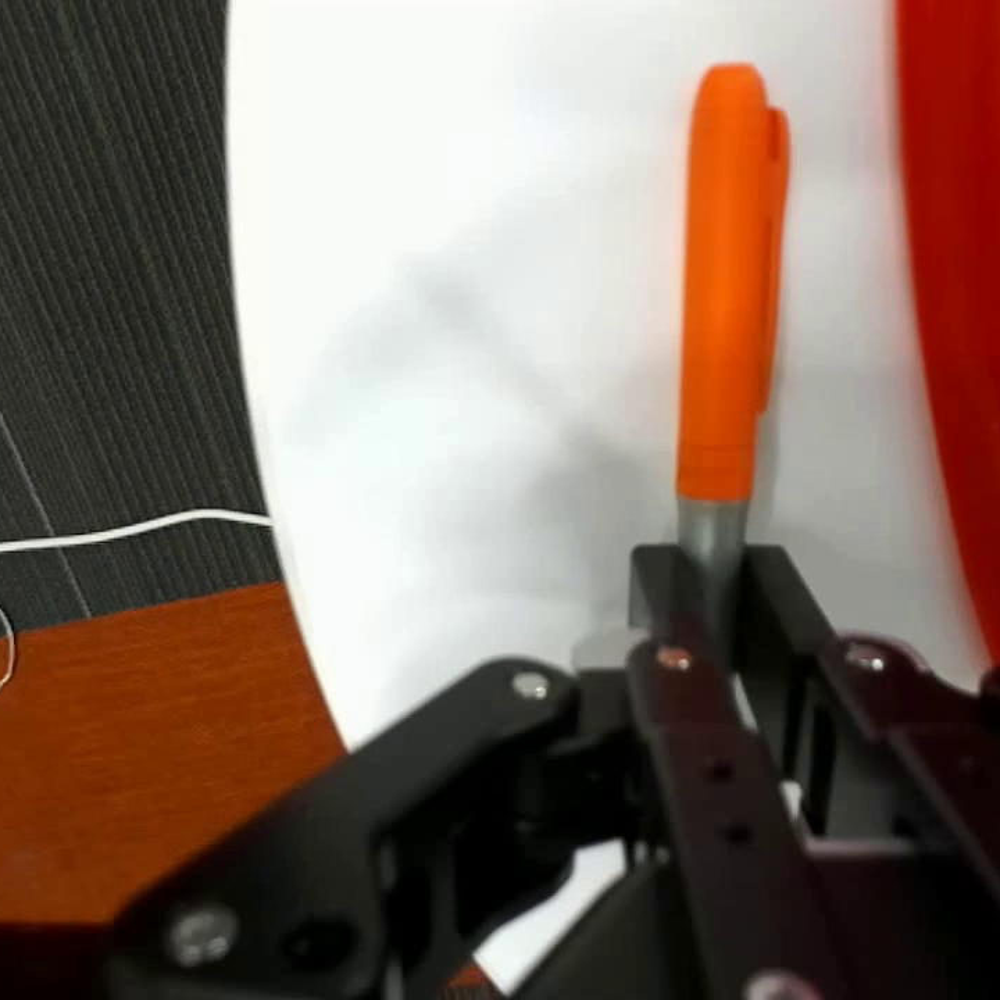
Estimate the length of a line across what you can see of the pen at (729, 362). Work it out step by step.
Actual size: about 8.6 cm
Edges: (720, 628), (741, 64)
Apparent size = sqrt((741 - 720)^2 + (628 - 64)^2) = 564 px
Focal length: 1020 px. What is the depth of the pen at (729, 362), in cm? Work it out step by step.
Depth = focal length * actual size / apparent size = 1020 * 8.6 / 564 = 15.6 cm
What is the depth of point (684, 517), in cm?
16.4
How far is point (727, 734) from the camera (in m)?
0.104
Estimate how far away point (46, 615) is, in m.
1.047
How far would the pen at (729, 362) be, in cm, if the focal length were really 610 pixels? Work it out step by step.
Depth = focal length * actual size / apparent size = 610 * 8.6 / 564 = 9.3 cm
